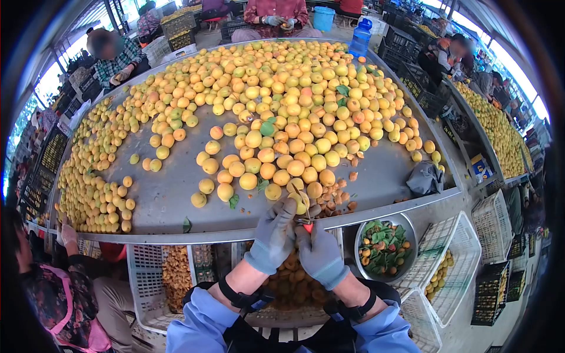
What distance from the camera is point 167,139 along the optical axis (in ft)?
1.724

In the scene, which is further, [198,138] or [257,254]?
[198,138]

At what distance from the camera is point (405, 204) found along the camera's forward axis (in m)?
0.418

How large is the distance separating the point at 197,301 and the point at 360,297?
1.001ft

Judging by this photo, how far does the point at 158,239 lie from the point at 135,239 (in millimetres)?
97

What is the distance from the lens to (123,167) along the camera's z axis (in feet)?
1.712

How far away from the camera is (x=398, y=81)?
662 mm

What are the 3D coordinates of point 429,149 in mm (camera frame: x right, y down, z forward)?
(575, -149, 519)

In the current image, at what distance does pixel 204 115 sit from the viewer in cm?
60.0

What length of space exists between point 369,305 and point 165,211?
1.906ft

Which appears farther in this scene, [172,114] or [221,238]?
[172,114]

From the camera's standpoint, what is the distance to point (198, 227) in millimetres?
448

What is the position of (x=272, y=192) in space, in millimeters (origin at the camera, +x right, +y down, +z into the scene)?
(-22, 13, 448)

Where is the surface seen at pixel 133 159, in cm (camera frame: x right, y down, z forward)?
(-55.2, -10.3, 50.3)

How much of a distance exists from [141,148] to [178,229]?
0.391 m

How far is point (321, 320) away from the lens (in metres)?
0.481

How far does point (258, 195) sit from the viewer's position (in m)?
0.477

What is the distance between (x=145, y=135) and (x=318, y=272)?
2.543 feet

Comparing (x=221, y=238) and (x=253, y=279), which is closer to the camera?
(x=253, y=279)

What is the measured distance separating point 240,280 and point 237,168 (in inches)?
11.05

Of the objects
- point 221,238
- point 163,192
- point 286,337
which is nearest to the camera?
point 221,238

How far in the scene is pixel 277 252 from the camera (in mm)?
291

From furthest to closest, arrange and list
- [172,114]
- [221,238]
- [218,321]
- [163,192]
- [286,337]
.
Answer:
[286,337] → [172,114] → [163,192] → [221,238] → [218,321]
